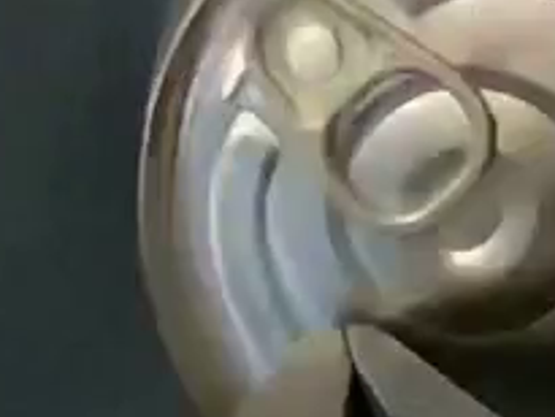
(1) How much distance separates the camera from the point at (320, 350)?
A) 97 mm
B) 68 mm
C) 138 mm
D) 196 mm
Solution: A)
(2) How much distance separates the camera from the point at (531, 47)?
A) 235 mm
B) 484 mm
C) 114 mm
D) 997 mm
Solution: C)
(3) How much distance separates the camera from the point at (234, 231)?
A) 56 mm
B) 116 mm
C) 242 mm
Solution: B)
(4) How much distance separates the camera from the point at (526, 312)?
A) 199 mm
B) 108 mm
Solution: B)
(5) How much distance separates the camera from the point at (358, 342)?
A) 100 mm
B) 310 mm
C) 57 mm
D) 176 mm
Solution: A)
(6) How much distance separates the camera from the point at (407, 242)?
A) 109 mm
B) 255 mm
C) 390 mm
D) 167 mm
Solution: A)
